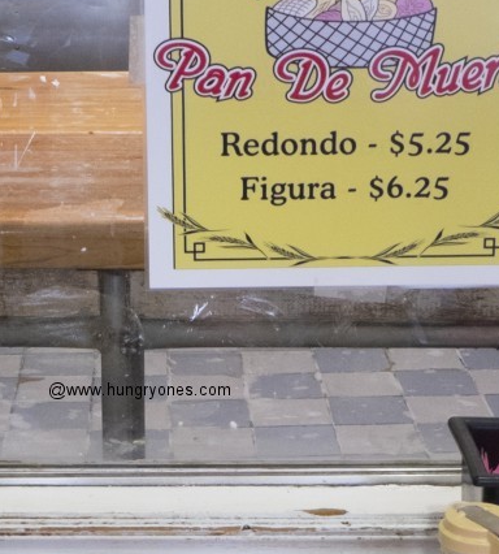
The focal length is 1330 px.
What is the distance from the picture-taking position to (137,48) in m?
1.06

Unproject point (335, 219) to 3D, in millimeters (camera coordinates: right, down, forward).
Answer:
(70, -47, 1107)

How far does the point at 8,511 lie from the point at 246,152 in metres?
0.37

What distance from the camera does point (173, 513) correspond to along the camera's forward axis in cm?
114

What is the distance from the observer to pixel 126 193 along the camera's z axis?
3.63ft

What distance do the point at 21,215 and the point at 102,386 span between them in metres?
0.17

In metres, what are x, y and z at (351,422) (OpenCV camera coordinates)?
(0.09, 0.13, 1.22)

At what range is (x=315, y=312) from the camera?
1.16 metres

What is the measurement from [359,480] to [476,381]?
137 mm

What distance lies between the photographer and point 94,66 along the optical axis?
107cm

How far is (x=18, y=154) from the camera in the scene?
1125 mm

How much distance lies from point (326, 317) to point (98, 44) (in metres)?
0.31

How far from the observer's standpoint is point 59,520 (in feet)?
3.70

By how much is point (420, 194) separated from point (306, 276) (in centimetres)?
11

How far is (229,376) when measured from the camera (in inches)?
46.9

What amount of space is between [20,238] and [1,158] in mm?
69

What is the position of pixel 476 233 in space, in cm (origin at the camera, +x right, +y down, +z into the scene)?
(19, -3, 112)

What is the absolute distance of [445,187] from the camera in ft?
3.64
